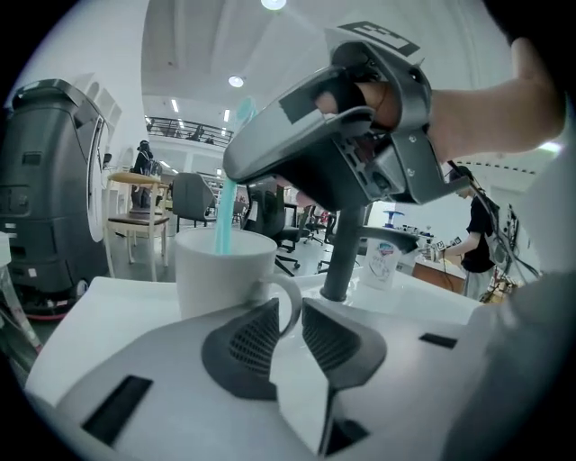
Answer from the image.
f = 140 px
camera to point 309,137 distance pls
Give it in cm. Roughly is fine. I'd estimate 7 centimetres.
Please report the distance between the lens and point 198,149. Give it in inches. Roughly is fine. That's 157 inches.
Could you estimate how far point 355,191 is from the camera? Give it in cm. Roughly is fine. Looks like 11 centimetres.
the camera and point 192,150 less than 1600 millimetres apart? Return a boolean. false
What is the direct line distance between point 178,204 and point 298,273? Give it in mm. Roughly 1367 millimetres in a straight line.
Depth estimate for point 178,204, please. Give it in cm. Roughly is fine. Somewhere near 106 centimetres.
